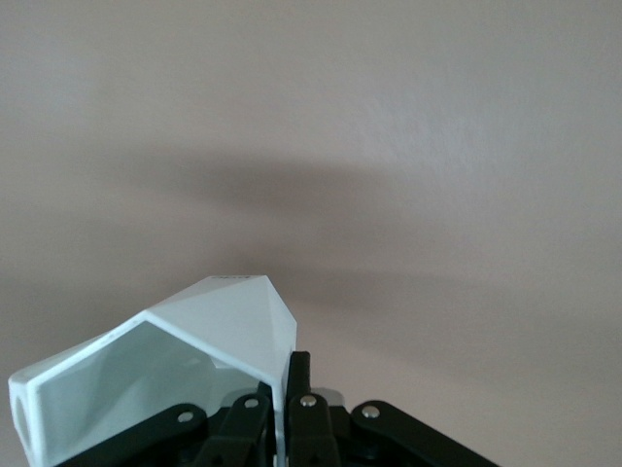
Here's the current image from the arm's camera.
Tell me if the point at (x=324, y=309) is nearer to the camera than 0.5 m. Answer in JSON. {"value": true}
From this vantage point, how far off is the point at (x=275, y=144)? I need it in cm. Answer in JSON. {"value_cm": 26}
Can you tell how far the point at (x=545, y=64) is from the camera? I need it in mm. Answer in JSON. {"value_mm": 229}
